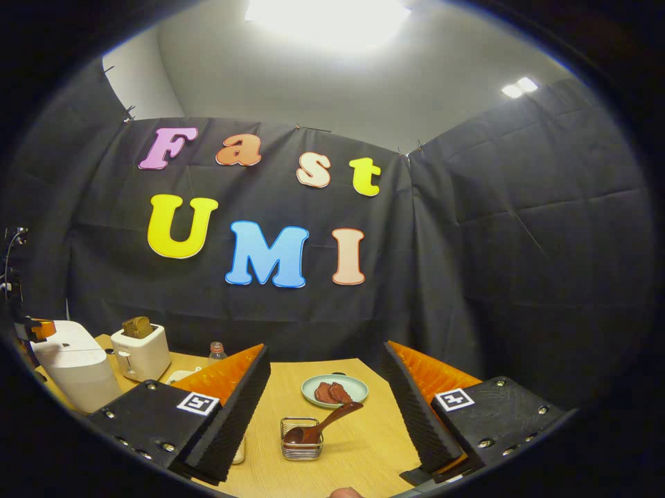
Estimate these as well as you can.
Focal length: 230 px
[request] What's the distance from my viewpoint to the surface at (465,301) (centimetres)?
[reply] 80.2 cm
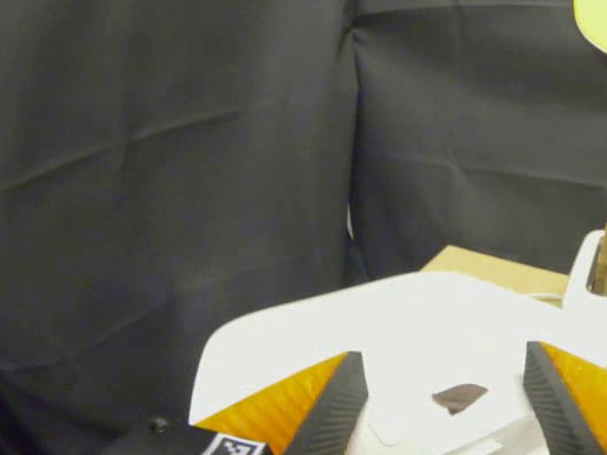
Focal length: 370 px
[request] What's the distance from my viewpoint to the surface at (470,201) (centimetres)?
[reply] 73.6 cm
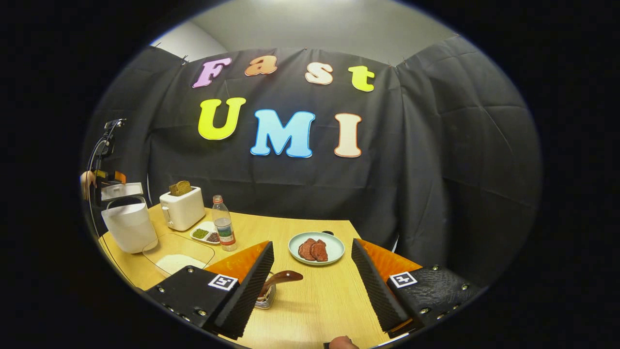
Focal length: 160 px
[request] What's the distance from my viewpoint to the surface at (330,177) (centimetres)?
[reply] 81.3 cm
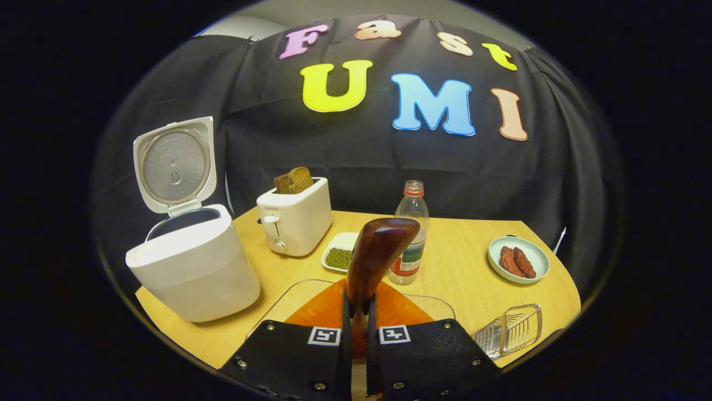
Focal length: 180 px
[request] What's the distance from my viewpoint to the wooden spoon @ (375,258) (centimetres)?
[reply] 8.4 cm
